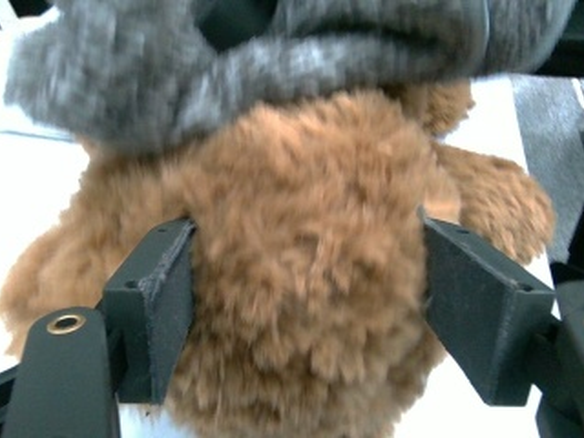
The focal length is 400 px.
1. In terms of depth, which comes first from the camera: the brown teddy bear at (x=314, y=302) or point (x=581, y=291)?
The brown teddy bear at (x=314, y=302)
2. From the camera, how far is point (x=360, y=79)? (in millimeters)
Roughly 115 mm
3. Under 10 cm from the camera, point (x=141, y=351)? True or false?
True
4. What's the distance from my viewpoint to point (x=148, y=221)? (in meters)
Roughly 0.093 m
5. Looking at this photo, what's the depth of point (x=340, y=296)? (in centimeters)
Roughly 8.4 cm
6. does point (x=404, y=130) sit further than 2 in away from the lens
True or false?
True
